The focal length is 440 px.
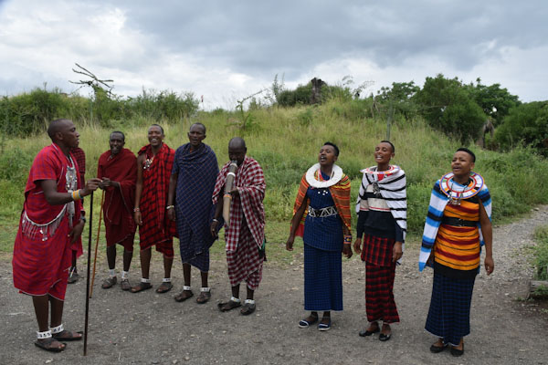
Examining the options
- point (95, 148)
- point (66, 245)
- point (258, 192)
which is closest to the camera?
point (66, 245)

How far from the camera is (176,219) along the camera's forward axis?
4.82m

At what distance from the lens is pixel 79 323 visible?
4211 millimetres

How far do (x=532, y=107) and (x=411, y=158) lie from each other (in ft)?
22.5

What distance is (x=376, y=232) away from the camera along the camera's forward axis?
380 centimetres

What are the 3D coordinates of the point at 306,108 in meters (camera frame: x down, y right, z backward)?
(-2.79, 1.22, -16.42)

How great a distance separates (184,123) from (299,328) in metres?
12.1

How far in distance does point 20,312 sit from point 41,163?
1927 mm

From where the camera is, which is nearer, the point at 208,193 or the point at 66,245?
the point at 66,245

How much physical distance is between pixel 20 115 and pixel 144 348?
579 inches

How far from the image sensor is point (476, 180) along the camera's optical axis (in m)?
3.52

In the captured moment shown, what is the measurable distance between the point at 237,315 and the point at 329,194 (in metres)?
1.57

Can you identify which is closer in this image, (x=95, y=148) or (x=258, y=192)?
(x=258, y=192)

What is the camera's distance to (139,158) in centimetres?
500

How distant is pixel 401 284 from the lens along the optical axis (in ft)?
18.2

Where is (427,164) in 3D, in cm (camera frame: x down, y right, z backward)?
(-46, 398, -1134)

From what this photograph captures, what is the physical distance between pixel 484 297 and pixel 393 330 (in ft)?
5.30

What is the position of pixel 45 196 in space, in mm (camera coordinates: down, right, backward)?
(111, -1788, -3422)

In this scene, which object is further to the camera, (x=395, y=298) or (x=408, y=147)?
(x=408, y=147)

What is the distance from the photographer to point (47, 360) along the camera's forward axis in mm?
3439

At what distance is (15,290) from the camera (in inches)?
200

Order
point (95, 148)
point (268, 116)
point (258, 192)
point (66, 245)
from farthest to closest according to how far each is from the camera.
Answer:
point (268, 116)
point (95, 148)
point (258, 192)
point (66, 245)

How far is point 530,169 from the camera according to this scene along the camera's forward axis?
1131cm
